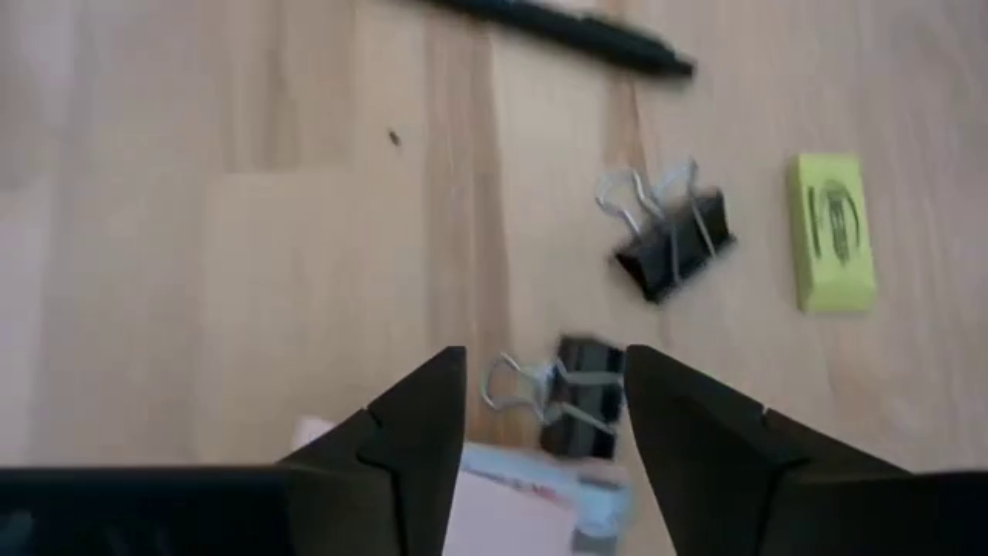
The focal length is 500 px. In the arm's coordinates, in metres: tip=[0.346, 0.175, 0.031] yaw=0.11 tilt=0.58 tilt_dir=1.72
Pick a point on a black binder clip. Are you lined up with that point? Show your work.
Black binder clip: pixel (564, 397)
Spot straight below the gripper: (535, 372)
Offset right in the picture ≈ 0.007 m
Offset up in the picture ≈ -0.008 m
Picture right, in the arm's axes = (cos(yaw), sin(yaw)) = (cos(0.11), sin(0.11)) = (0.994, 0.110)
Picture up, in the arm's axes = (-sin(yaw), cos(yaw)) = (-0.110, 0.994)
Move = offset right · picture right + offset up · picture up = 0.007 · (0.994, 0.110) + (-0.008) · (-0.110, 0.994) = (0.008, -0.007) m
New position = tip + move = (0.346, 0.175) + (0.008, -0.007) = (0.354, 0.168) m
Distance to move = √(0.008² + (-0.007)²) = 0.011 m
Lined up (within 0.02 m)? 0.011 < 0.02, so yes
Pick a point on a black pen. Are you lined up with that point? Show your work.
Black pen: pixel (571, 31)
Spot straight below the gripper: (535, 372)
Offset right in the picture ≈ 0.013 m
Offset up in the picture ≈ 0.110 m
Picture right, in the arm's axes = (cos(yaw), sin(yaw)) = (cos(0.11), sin(0.11)) = (0.994, 0.110)
Picture up, in the arm's axes = (-sin(yaw), cos(yaw)) = (-0.110, 0.994)
Move = offset right · picture right + offset up · picture up = 0.013 · (0.994, 0.110) + 0.110 · (-0.110, 0.994) = (0.001, 0.111) m
New position = tip + move = (0.346, 0.175) + (0.001, 0.111) = (0.347, 0.286) m
Distance to move = √(0.001² + 0.111²) = 0.111 m
Lined up (within 0.02 m)? 0.111 ≥ 0.02, so no
